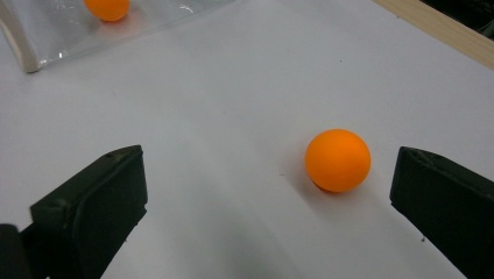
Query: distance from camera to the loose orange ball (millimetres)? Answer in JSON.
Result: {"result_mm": 145}
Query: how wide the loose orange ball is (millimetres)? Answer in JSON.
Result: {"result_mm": 39}
